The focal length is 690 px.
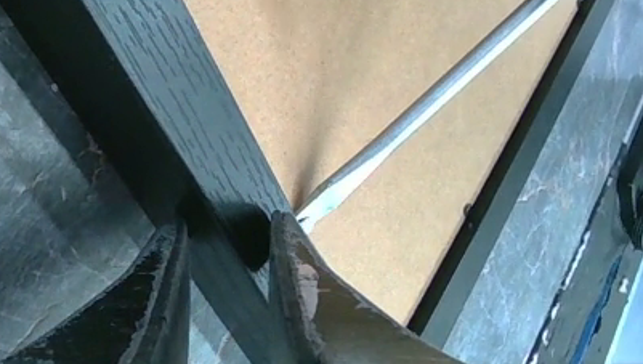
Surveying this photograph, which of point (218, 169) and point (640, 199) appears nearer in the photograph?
point (218, 169)

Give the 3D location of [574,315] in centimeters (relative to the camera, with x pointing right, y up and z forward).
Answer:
(14.7, -7.8, 43.4)

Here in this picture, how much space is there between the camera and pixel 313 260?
0.12 meters

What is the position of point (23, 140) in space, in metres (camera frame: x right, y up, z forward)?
(-0.056, 0.008, 0.125)

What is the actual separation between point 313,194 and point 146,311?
8.9 centimetres

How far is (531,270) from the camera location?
0.36 metres

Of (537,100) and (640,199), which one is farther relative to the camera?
(640,199)

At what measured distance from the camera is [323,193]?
0.18 m

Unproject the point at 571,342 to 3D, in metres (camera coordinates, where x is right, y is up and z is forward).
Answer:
(0.146, -0.094, 0.437)

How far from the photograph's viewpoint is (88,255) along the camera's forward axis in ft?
0.47

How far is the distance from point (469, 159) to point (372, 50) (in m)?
0.10

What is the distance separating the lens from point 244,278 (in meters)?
0.15

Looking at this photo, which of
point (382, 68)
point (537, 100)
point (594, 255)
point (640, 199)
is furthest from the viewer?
point (640, 199)

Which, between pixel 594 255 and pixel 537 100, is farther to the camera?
pixel 594 255

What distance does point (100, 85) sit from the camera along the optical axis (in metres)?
0.12

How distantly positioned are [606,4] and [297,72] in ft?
0.95

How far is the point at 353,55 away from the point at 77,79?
87 mm

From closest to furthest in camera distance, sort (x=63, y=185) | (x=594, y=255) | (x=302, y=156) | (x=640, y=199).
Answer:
(x=63, y=185) < (x=302, y=156) < (x=594, y=255) < (x=640, y=199)

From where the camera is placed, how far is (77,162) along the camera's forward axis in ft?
0.45

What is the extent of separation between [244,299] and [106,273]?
0.03 meters

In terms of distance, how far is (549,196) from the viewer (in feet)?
1.22

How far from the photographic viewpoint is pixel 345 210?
0.21 metres

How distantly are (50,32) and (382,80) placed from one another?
4.32 inches
